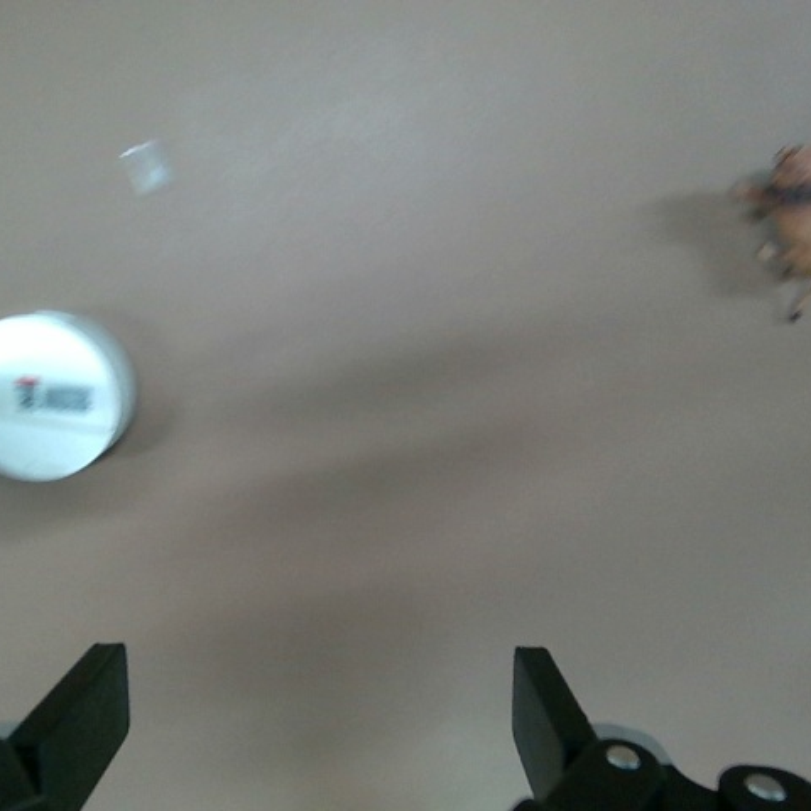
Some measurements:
1. how far sideways is the lion located at (798, 200) from the tool tip
right 29.6 centimetres
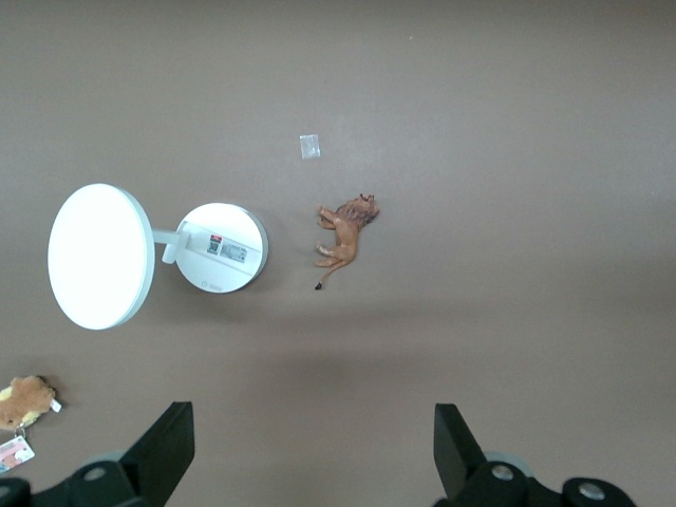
2. how far sideways is the lion statue located at (345, 235) from the tool tip
right 1.6 centimetres
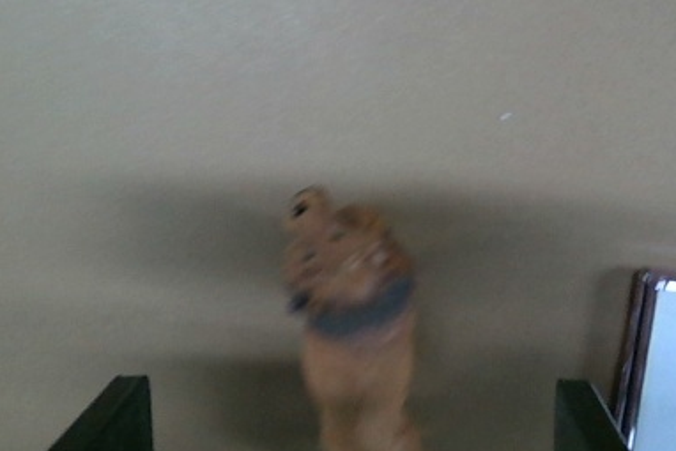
3. how far sideways is the lion statue located at (349, 349) from the tool tip
left 0.3 centimetres
